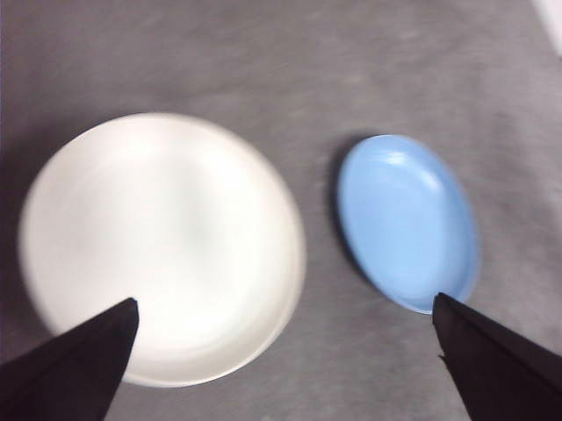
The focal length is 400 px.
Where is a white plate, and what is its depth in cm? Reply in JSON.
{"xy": [162, 246], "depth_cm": 30.8}
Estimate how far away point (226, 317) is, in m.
0.317
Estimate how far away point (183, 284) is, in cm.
30.7
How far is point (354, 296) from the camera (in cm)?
38.8
